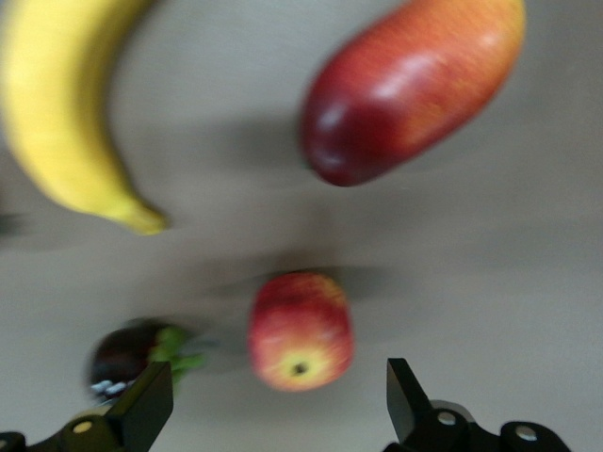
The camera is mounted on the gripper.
Input: How far off is the surface at (296, 136) from whoever took this picture?
Output: roughly 8.5 inches
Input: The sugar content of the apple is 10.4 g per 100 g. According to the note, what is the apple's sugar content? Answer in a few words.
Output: 10.4 g per 100 g
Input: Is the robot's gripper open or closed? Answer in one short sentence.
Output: The gripper is open.
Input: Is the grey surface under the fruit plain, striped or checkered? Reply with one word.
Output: Plain
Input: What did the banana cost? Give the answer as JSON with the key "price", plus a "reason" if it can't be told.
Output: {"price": null, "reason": "The photo doesn't show what the banana cost."}
Input: Give me the depth of the oblong red-yellow mango-like fruit at (415, 84).
Output: roughly 5.7 inches
